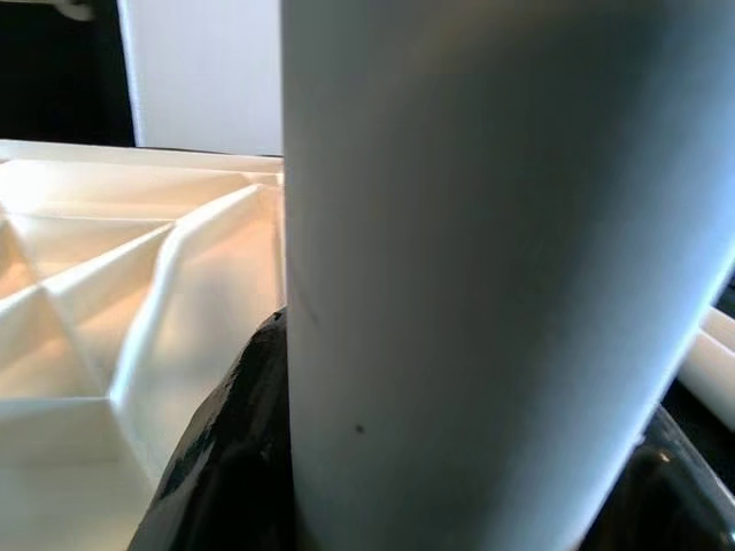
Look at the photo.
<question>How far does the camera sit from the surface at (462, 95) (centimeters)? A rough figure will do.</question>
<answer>The surface at (462, 95) lies at roughly 4 centimeters from the camera.</answer>
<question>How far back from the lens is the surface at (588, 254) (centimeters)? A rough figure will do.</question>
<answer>From the viewpoint of this photo, the surface at (588, 254) is 5 centimeters away.</answer>
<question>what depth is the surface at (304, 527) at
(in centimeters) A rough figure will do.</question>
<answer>In camera coordinates, the surface at (304, 527) has a depth of 6 centimeters.</answer>
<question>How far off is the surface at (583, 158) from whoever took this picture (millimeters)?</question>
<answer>The distance from the camera to the surface at (583, 158) is 44 millimeters.</answer>
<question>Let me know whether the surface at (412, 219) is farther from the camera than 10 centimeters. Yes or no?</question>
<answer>no</answer>
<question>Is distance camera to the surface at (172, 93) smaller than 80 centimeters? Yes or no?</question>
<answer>yes</answer>
